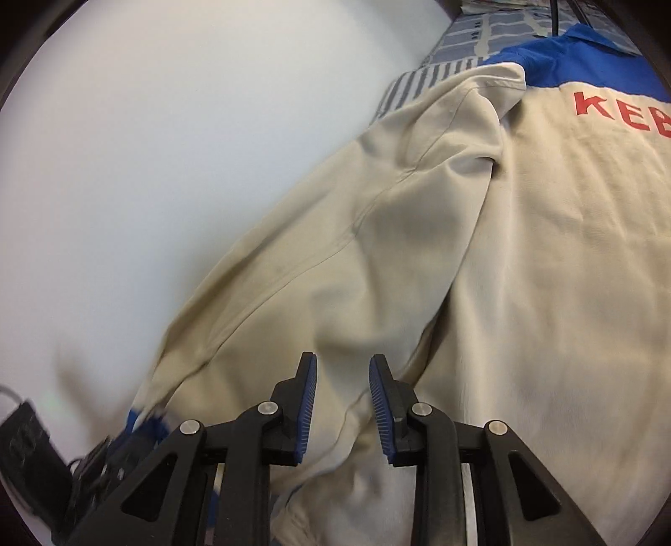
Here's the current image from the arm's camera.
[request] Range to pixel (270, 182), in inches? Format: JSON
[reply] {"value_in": 13.0}
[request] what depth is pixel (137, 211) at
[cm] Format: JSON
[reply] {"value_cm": 25.6}
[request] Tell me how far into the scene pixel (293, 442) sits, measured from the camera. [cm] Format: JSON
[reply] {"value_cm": 6.6}
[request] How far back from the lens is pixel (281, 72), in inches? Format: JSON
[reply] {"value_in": 11.6}
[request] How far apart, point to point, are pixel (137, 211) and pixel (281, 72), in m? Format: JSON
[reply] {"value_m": 0.300}
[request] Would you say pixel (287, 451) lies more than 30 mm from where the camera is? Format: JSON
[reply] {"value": true}
